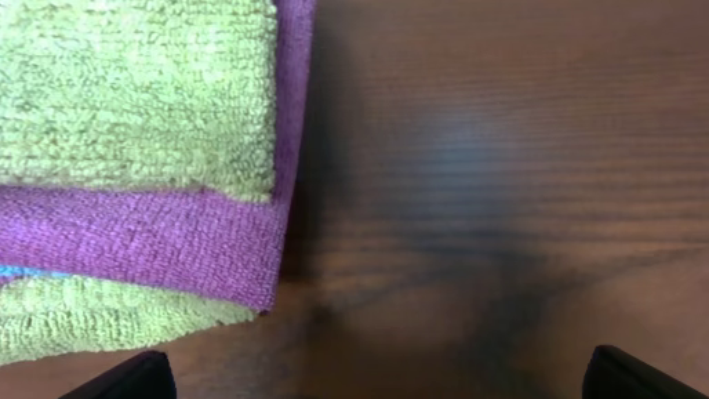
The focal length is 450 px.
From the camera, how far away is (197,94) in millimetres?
118

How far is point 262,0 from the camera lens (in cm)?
12.1

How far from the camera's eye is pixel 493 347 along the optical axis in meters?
0.167

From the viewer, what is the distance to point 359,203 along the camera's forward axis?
0.203 metres

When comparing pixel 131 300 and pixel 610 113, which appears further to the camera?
pixel 610 113

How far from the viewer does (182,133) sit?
0.116 metres

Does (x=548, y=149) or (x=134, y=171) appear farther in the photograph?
(x=548, y=149)

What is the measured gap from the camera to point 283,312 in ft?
0.601

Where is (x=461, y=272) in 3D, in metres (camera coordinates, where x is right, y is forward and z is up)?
(0.044, 0.182, -0.030)

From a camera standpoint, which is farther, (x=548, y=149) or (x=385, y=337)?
(x=548, y=149)

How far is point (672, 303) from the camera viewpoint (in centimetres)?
16.6

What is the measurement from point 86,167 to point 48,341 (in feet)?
0.315

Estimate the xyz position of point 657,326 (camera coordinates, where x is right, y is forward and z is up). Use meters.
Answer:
(0.115, 0.163, -0.048)

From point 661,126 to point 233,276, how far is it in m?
0.201

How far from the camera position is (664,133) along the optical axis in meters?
0.202

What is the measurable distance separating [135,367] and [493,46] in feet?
0.733

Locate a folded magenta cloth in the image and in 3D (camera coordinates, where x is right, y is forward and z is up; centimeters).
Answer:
(106, 231), at (-6.9, 12.6, -0.9)

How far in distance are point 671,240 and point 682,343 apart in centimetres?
4.2
